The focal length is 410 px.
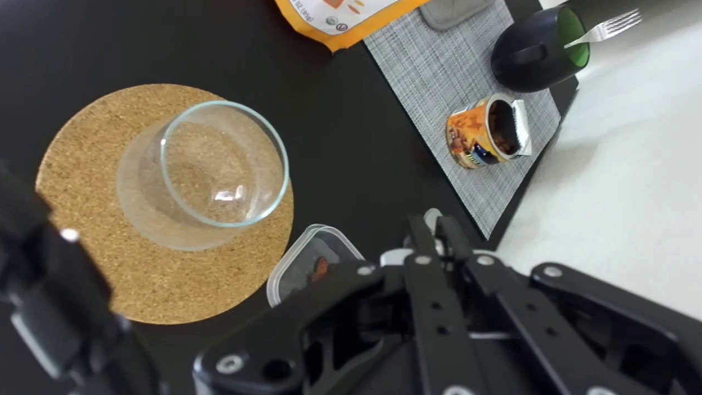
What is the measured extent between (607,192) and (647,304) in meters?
0.49

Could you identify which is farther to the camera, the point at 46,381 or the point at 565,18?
the point at 565,18

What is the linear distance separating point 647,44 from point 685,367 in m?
0.89

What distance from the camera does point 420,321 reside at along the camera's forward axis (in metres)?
0.09

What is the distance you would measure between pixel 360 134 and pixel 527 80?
0.28 meters

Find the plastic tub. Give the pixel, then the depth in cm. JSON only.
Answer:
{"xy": [329, 245], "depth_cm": 37.3}

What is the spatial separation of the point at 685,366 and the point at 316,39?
1.291ft

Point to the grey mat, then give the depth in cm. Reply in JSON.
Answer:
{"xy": [429, 70], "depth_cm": 51.8}

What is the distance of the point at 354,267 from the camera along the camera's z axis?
120 millimetres

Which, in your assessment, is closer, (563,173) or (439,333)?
(439,333)

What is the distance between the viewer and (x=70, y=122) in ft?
0.91

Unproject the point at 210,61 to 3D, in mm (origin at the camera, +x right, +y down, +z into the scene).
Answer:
(-119, -116, 346)

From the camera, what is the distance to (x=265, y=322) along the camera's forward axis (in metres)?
0.10

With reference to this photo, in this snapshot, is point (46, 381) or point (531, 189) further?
point (531, 189)

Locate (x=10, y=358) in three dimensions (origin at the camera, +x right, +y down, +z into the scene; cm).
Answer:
(-20.7, 9.8, 24.9)

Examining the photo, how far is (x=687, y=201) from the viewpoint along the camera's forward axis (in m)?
0.44

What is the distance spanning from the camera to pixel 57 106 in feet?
0.91

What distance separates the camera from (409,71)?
495 mm

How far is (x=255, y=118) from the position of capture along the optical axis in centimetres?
24.2
